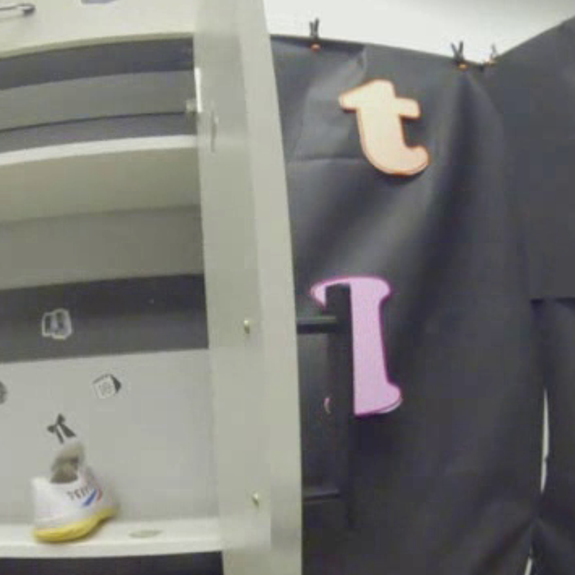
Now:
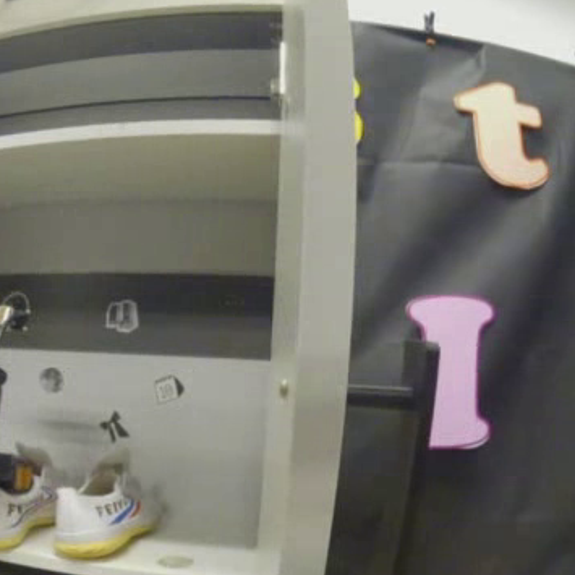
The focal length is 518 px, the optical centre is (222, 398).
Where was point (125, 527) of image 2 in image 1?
[94, 509]
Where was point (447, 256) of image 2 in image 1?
[344, 242]
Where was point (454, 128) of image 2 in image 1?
[339, 126]
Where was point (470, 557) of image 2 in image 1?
[407, 515]
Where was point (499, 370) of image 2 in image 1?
[404, 338]
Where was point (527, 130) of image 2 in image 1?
[406, 121]
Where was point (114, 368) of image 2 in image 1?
[53, 374]
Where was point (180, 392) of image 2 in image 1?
[118, 389]
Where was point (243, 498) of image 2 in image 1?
[196, 476]
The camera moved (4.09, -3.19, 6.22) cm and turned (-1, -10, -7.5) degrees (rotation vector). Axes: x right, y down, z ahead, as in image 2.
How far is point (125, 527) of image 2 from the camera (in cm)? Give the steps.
In image 1: (94, 509)
Lens distortion: too large to triangulate
Estimated depth ≈ 52.0 cm
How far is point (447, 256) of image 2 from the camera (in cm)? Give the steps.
In image 1: (344, 242)
Lens distortion: too large to triangulate
Estimated depth ≈ 86.3 cm
